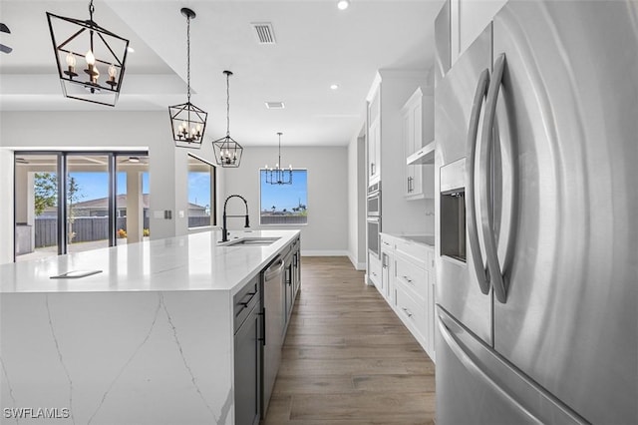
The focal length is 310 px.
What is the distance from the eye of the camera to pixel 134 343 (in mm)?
1012

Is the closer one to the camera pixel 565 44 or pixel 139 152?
pixel 565 44

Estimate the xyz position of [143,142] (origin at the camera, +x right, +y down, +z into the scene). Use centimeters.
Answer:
(-300, -120, 531)

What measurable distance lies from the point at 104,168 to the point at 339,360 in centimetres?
558

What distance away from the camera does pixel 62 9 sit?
3035 millimetres

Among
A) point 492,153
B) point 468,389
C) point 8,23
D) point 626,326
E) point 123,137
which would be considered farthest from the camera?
point 123,137

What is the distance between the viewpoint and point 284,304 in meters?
2.54

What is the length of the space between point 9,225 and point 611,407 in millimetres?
7818

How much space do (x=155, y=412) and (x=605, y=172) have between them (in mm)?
1341

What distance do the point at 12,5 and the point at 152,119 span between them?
2.38 metres

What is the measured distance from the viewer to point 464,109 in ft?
3.48

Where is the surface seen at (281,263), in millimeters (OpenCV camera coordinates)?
(-270, 371, 2252)

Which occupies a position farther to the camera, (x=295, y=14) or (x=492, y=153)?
(x=295, y=14)

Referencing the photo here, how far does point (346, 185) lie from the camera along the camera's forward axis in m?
8.47

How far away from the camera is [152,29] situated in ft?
9.97

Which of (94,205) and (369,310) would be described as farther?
(94,205)

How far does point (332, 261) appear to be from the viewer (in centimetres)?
728

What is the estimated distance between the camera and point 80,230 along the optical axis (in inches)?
223

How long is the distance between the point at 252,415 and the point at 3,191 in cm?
679

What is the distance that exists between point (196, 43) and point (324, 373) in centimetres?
337

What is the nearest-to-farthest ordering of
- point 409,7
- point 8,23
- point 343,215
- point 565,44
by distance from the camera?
1. point 565,44
2. point 409,7
3. point 8,23
4. point 343,215

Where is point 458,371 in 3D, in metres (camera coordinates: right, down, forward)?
(0.48, 0.55, 1.08)

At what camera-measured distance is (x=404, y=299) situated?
2941 mm
